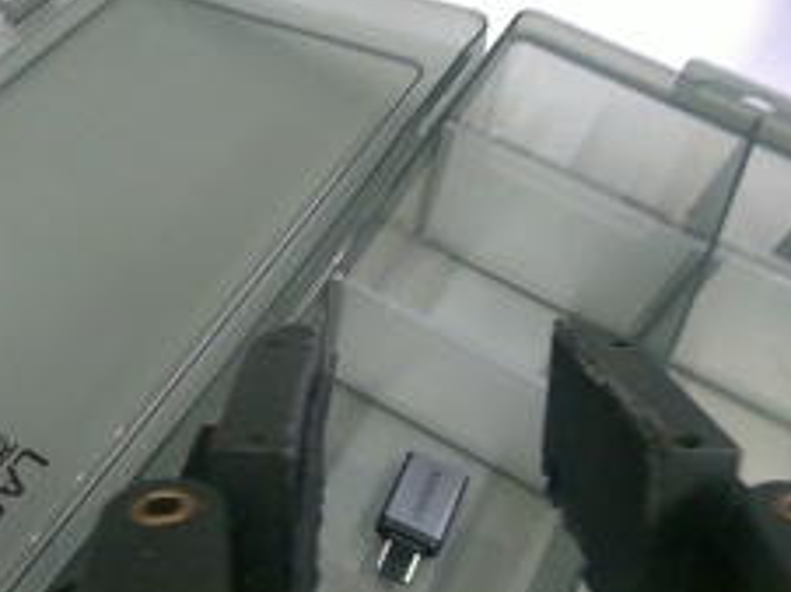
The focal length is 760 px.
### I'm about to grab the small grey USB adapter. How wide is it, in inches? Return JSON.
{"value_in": 0.5}

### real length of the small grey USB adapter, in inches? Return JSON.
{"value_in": 1.0}

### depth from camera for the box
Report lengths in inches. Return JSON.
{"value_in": 8.3}

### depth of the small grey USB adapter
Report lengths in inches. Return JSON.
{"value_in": 6.2}

